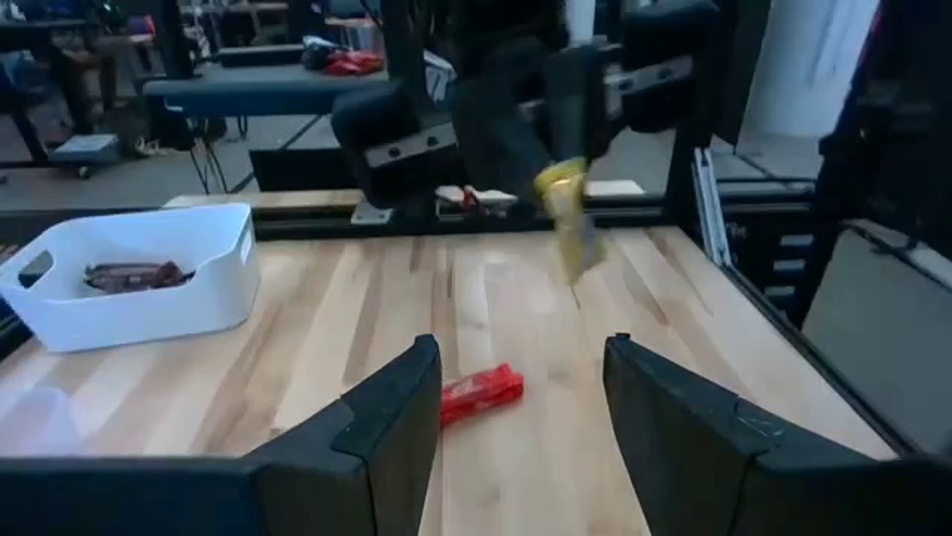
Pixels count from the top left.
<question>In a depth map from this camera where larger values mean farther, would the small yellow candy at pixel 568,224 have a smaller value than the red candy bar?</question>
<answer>yes</answer>
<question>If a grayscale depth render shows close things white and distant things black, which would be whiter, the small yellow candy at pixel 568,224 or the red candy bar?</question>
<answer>the small yellow candy</answer>
